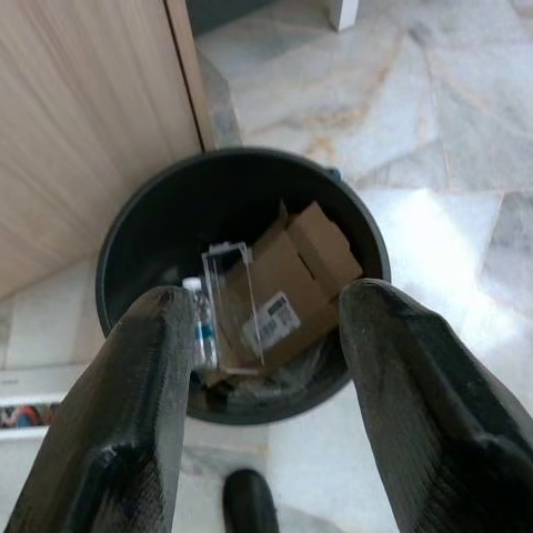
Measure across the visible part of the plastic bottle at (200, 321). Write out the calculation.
Actual span ≈ 13.1 cm
Endpoints: (193, 277), (208, 367)
Span in the image = √((208 − 193)² + (367 − 277)²) = 91 px
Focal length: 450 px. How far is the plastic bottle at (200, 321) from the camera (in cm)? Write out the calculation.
Distance = focal length × actual span ÷ span in the image = 450 × 13.1 ÷ 91 = 64.8 cm
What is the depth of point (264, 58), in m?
0.88
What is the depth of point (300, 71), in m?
0.86
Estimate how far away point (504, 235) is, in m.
0.72
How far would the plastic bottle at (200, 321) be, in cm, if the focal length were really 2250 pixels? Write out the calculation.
Distance = focal length × actual span ÷ span in the image = 2250 × 13.1 ÷ 91 = 323.9 cm
